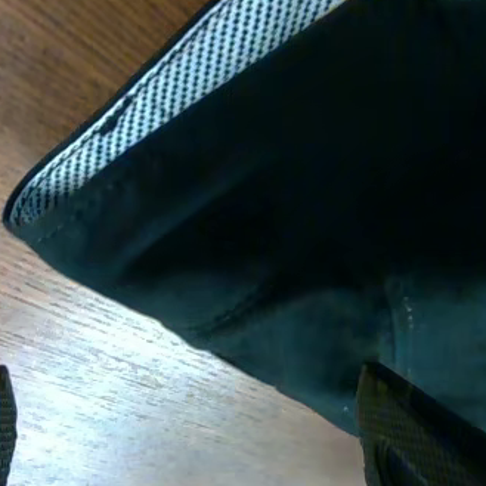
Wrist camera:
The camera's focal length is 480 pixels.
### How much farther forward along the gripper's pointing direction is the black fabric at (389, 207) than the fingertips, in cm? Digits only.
4.5

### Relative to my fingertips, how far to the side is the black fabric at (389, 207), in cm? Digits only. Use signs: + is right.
+5.4

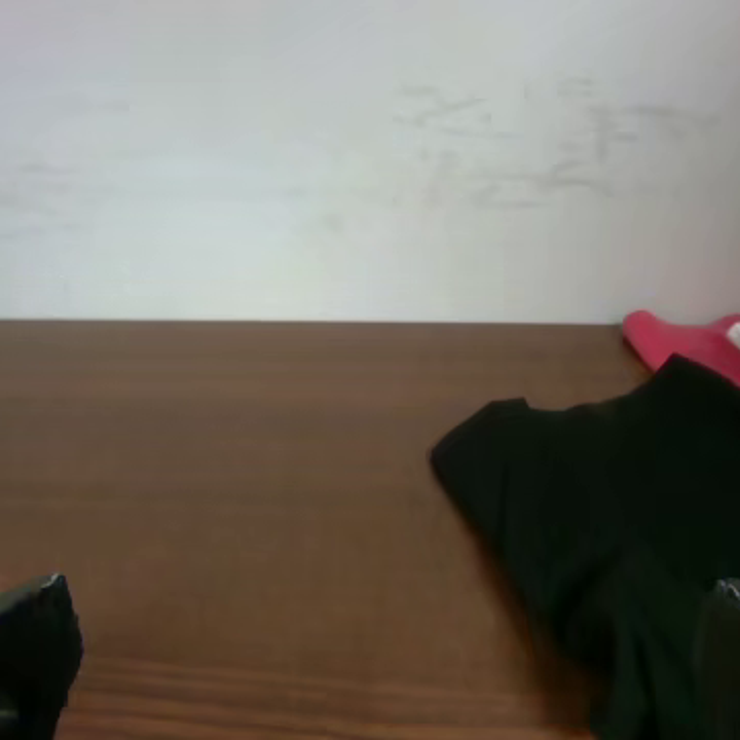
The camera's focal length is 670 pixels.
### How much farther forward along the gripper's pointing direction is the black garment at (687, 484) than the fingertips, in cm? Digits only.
26.1

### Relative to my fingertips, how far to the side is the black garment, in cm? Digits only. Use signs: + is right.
+17.7

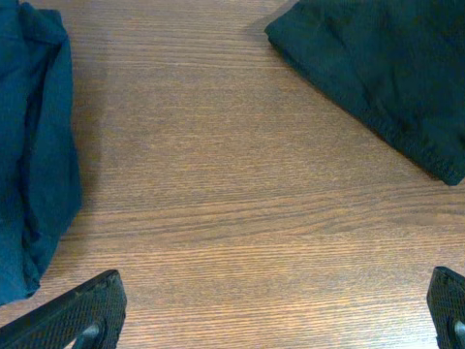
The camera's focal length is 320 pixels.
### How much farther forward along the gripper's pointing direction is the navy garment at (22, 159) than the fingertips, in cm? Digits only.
14.4

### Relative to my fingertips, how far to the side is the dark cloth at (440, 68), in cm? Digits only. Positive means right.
+16.8

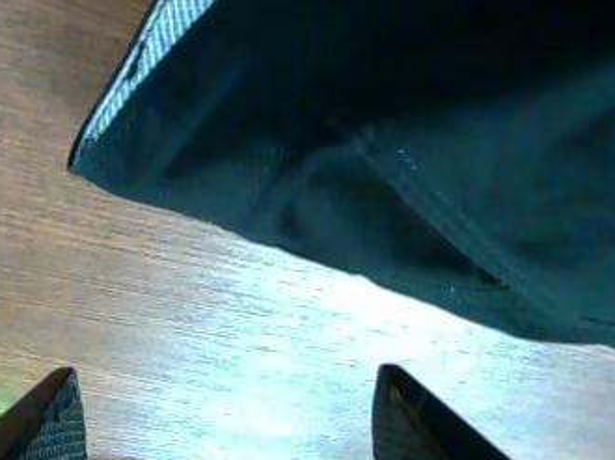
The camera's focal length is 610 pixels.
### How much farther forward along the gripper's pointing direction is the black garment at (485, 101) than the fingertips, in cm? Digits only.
5.5

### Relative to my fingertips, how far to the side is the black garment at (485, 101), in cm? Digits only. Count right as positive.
+5.5

